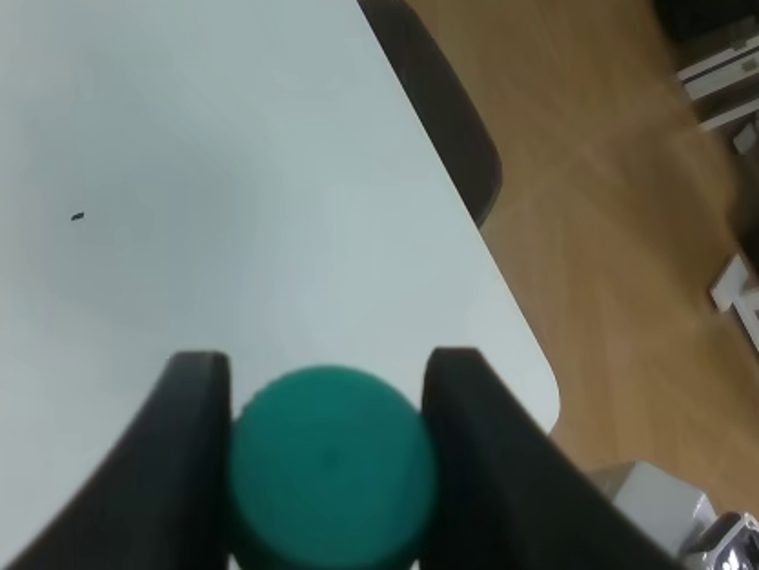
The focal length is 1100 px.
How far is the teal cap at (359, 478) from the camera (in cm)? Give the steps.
Physical size ≈ 1.9 cm
Opposite edges: (230, 478), (435, 478)
Size in pixels = 435 - 230 = 205 px
Distance from the camera = focal length * physical size / size in pixels = 1100 * 1.9 / 205 = 10.2 cm
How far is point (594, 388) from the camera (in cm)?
242.6
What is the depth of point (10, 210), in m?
0.420
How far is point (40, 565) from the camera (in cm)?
8.1
